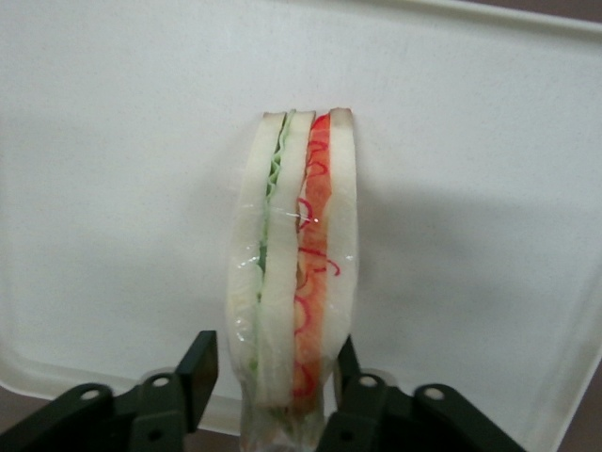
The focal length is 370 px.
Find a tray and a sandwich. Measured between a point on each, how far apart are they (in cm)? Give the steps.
Tray: at (470, 187), depth: about 19.5 cm
Sandwich: at (296, 254), depth: about 14.5 cm
Offset in the image plane: about 9.8 cm
Depth offset = 19.5 - 14.5 = 5.0 cm
Total distance = sqrt(offset in the image plane^2 + depth offset^2) = sqrt(9.8^2 + 5.0^2) = 11.0 cm
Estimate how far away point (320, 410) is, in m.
0.126
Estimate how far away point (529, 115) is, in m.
0.183
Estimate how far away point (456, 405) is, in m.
0.101
